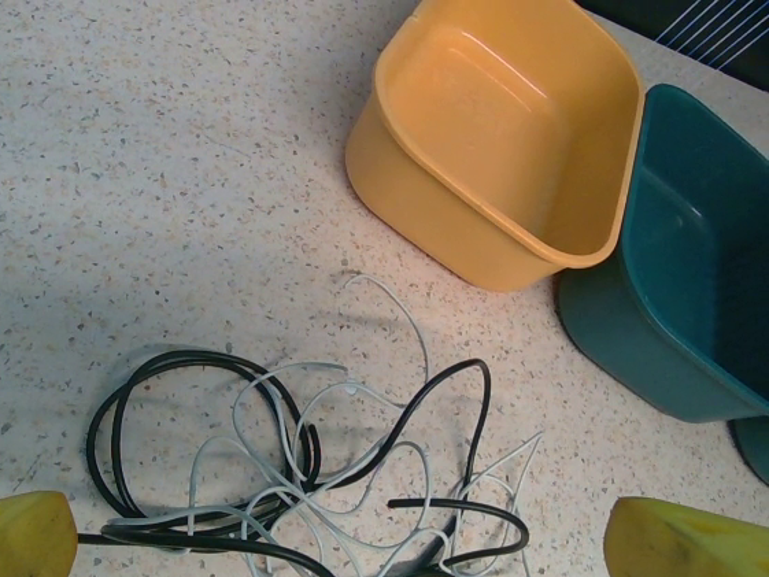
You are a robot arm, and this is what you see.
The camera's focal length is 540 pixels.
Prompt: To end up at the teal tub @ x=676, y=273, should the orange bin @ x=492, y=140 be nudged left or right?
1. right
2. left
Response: 1.

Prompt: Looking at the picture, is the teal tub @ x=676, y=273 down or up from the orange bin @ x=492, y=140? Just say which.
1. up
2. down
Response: 2.

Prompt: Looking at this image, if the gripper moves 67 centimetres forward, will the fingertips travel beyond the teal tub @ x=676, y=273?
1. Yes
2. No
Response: 1.

